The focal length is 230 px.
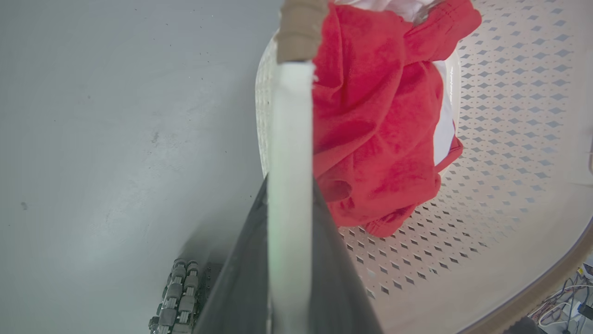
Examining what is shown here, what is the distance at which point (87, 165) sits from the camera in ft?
0.61

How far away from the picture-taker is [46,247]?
0.20 metres

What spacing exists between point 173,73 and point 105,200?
0.13 meters

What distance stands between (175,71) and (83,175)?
12.2 centimetres

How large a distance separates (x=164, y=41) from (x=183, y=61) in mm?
19

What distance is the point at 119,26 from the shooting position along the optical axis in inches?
6.31

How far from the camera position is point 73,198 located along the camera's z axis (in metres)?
0.19

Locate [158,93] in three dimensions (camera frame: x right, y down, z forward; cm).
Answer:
(-11.0, -5.3, 17.8)

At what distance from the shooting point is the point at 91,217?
0.631ft

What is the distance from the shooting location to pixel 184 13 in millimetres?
168

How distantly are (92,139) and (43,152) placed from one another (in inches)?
1.70

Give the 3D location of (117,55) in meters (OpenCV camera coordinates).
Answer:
(-0.135, -0.079, 0.166)

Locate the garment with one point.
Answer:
[370,116]

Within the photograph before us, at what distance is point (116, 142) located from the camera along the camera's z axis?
18.6cm

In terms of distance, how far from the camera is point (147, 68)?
0.17 m
